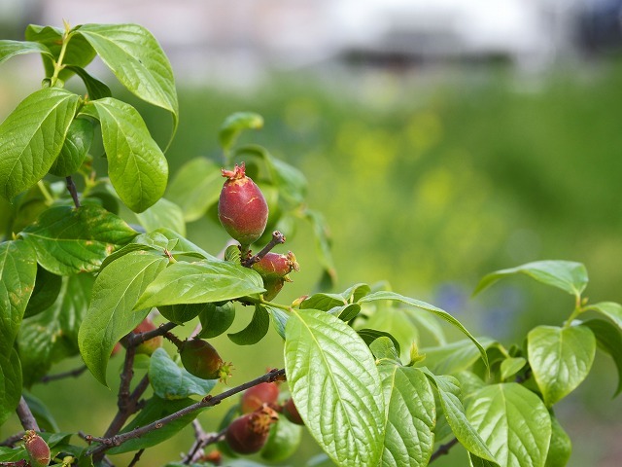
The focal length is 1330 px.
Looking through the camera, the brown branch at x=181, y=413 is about 50 centimeters away.
